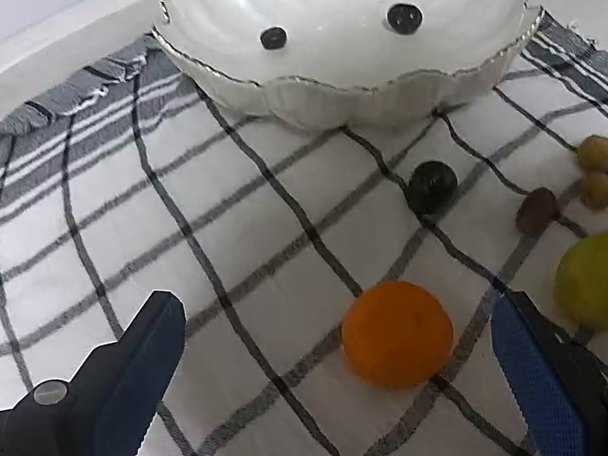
If the dark plum were knocked straight sideways toward the closer of the photo's left and right edges, which edge would it head for, left or right? -> right
Is the pixel column number of the dark plum lower than that of the image's centre column? -> no
Between saying the checked cloth near (34, 234) is on the photo's right and saying it is on the photo's left, which is the mistake, the first or the second? -> the first
